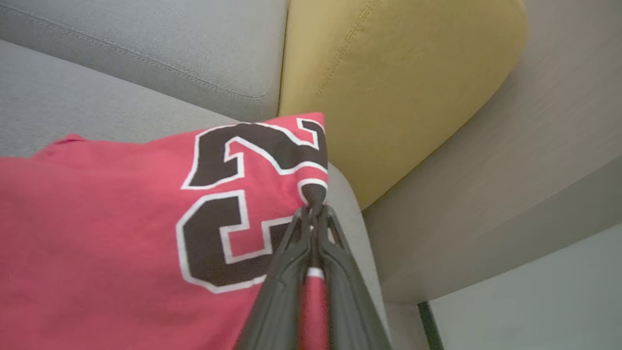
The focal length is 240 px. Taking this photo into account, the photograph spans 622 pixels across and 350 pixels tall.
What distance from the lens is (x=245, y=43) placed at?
0.53m

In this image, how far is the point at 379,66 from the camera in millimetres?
344

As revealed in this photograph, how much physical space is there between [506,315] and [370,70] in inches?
24.47

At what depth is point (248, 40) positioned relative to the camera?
55.0 cm

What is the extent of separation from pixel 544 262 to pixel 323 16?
0.67 m

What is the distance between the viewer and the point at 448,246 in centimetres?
44.1

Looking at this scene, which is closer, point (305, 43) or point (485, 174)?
point (485, 174)

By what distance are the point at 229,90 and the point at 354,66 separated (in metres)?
0.22

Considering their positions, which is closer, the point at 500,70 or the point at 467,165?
the point at 500,70

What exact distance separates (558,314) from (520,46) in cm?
51.7

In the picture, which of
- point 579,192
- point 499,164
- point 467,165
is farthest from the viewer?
point 467,165

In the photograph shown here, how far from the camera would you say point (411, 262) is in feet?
1.64

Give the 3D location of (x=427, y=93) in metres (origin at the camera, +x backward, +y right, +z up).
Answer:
(-0.375, 0.183, 0.160)

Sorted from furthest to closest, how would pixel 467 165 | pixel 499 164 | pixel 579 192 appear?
1. pixel 467 165
2. pixel 499 164
3. pixel 579 192

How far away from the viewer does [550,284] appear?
48.4cm

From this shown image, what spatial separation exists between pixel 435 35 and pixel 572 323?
595mm

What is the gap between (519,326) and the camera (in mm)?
512

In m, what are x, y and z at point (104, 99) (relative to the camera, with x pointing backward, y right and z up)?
(-0.246, -0.220, 0.101)

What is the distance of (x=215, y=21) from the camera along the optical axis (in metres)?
0.51

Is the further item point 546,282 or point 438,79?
point 546,282

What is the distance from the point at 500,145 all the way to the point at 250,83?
46.4cm

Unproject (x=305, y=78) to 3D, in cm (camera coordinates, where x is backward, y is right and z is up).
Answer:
(-41.7, -1.1, 20.2)

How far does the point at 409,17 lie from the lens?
0.31 meters
